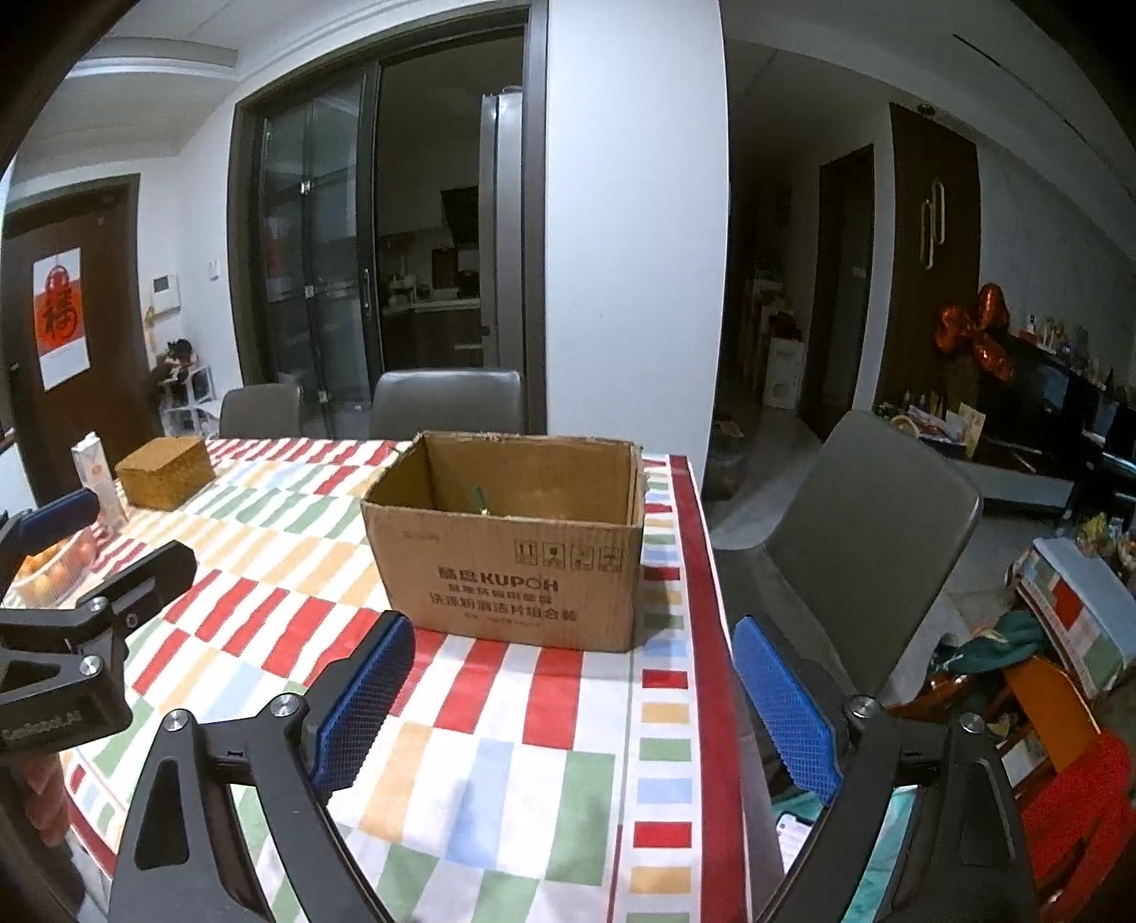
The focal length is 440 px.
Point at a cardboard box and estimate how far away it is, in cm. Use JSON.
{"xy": [546, 569], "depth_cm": 33.4}
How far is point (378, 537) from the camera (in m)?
0.34
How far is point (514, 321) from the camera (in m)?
1.58
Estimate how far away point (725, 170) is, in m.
1.06
